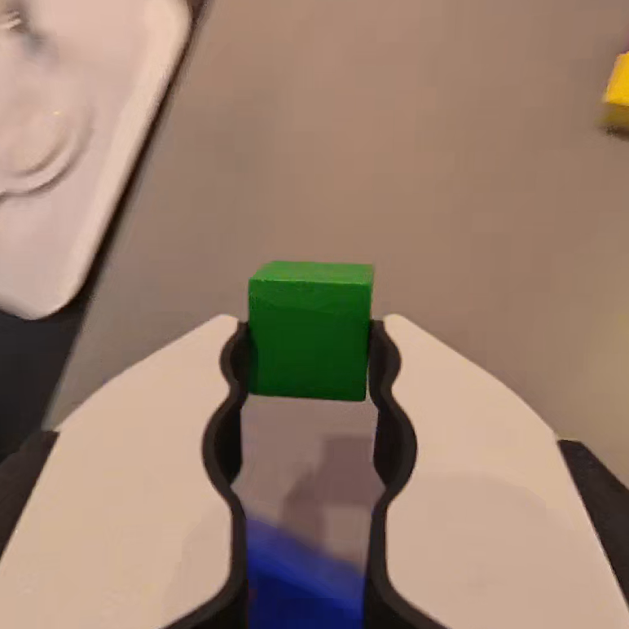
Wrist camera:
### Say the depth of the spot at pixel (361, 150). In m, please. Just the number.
0.381

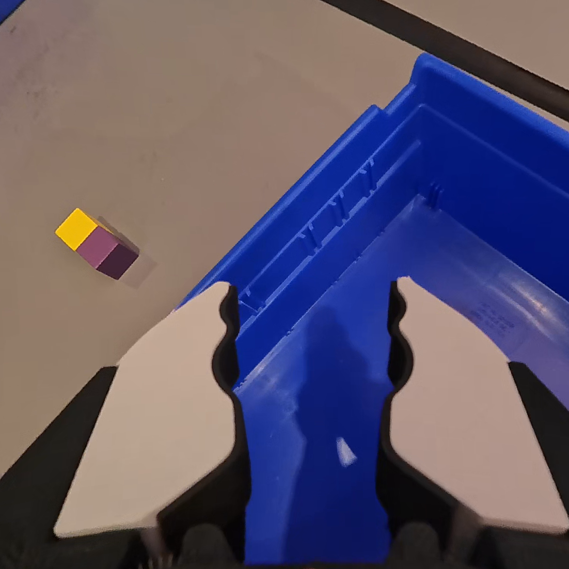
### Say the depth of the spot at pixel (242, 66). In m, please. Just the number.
0.359

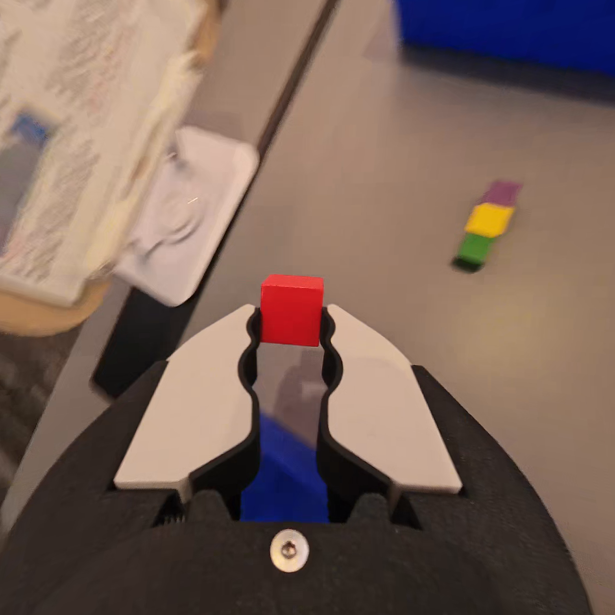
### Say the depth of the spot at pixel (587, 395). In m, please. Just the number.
0.269

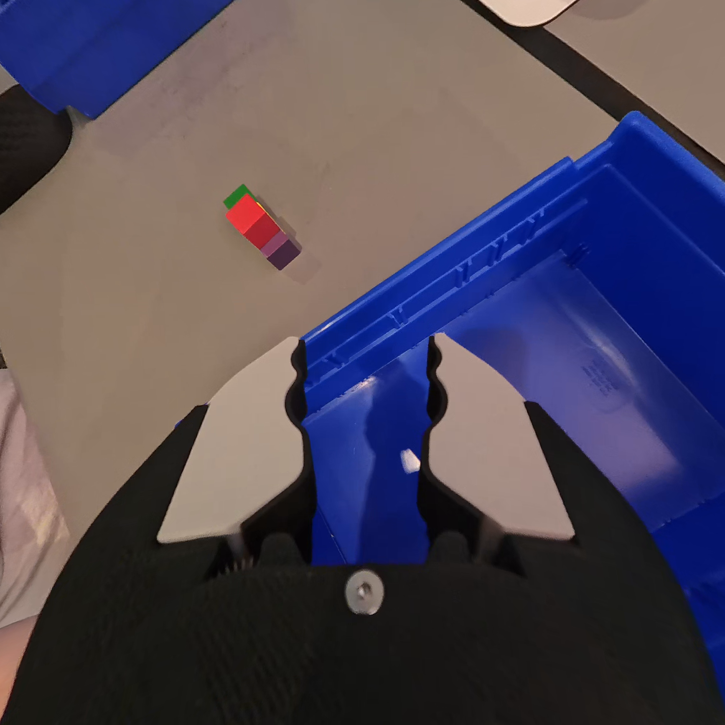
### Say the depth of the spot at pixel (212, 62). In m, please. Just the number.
0.362

